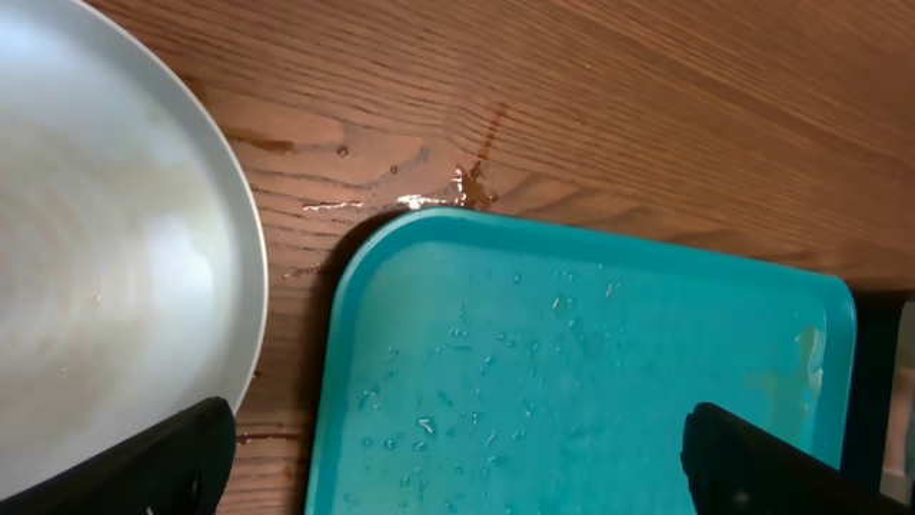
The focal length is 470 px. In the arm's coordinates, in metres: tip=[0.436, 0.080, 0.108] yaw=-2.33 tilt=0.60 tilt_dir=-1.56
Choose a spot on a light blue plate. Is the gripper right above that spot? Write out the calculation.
Light blue plate: at (535, 342)
Spot straight below the gripper: (342, 327)
Error right in the picture ~ 0.104 m
Error up in the picture ~ -0.018 m
Picture right, in the arm's axes = (cos(yaw), sin(yaw)) = (cos(-2.33), sin(-2.33)) = (-0.688, -0.725)
Picture up, in the arm's axes = (-sin(yaw), cos(yaw)) = (0.725, -0.688)
Move = error right * picture right + error up * picture up = 0.104 * (-0.688, -0.725) + (-0.018) * (0.725, -0.688) = (-0.085, -0.063) m
Target = tip + move = (0.436, 0.080) + (-0.085, -0.063) = (0.351, 0.017) m
Length of the move = sqrt((-0.085)**2 + (-0.063)**2) = 0.106 m
Lined up (within 0.02 m)? 0.106 >= 0.02, so no
